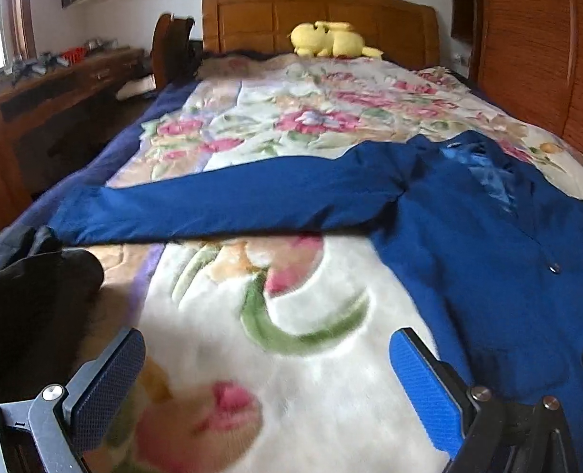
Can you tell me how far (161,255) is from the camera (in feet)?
0.869

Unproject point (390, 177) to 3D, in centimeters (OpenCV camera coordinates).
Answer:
(12.4, -7.4, 34.7)

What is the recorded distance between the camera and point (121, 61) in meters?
1.146

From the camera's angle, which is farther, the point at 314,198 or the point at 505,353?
the point at 314,198

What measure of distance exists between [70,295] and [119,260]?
92 mm

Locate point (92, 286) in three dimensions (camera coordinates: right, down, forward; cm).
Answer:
(-16.8, 4.1, 20.5)

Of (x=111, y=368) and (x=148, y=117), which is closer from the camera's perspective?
(x=111, y=368)

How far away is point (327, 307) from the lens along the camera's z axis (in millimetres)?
221

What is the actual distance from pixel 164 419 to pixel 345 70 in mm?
1321

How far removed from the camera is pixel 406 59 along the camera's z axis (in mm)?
1449

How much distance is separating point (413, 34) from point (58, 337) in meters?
2.022

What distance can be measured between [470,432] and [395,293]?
0.612 ft

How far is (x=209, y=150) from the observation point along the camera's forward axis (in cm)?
47.5

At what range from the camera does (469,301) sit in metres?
0.212

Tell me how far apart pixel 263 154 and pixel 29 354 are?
0.405 m

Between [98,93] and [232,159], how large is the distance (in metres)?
1.106

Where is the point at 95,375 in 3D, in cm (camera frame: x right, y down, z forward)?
(-5.8, 4.2, 6.7)

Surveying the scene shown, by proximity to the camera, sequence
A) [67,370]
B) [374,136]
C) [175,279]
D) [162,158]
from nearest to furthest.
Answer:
[67,370]
[175,279]
[162,158]
[374,136]

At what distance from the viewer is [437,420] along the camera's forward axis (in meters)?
0.067

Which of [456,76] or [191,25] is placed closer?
[191,25]

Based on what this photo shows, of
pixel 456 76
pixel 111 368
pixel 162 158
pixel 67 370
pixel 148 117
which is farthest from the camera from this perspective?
pixel 456 76

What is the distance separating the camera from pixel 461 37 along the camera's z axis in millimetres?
1360

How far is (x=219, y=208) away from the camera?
11.89 inches
